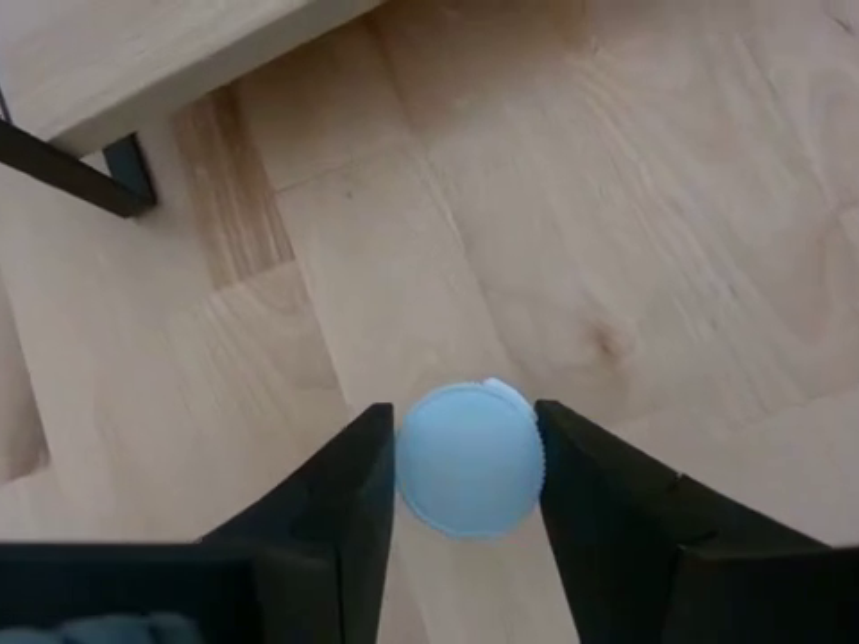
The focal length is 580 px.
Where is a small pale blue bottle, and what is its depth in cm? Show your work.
Location: (467, 460)
Edge pixels: (465, 381), (474, 536)
Span in pixels = √((474 - 465)² + (536 - 381)²) = 155 px
Actual span ≈ 2.6 cm
Distance from the camera = focal length · actual span / span in pixels = 580 · 2.6 / 155 = 9.7 cm
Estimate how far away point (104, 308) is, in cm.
18.0
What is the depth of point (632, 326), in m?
0.157
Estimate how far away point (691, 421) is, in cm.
15.2
